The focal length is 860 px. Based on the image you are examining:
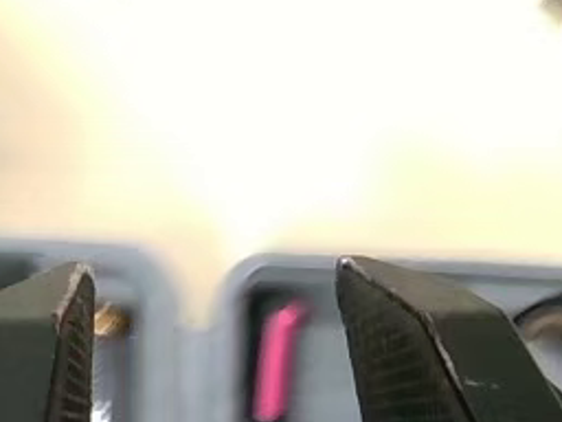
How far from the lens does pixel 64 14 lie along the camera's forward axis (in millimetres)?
233

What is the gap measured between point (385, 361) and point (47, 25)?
17.4 cm

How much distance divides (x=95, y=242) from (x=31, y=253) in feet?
0.048

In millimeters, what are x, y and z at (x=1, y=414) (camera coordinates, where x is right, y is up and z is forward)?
(-22, -16, 64)

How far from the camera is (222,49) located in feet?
0.793

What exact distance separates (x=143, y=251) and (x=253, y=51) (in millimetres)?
78

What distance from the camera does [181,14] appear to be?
24.3 cm

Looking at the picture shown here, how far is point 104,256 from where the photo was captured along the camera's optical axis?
0.191 meters

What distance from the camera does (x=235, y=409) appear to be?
0.192 meters

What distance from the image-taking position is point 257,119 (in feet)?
0.775

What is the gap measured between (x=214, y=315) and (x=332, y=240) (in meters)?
0.044

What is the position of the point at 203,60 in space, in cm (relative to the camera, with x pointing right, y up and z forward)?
(-2.2, 4.2, 23.9)

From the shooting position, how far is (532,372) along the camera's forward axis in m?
0.074

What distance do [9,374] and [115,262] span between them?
4.89 inches

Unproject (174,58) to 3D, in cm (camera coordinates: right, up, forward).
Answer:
(-3.0, 4.2, 23.7)

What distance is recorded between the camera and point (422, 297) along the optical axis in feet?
0.277

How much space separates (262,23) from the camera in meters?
0.248
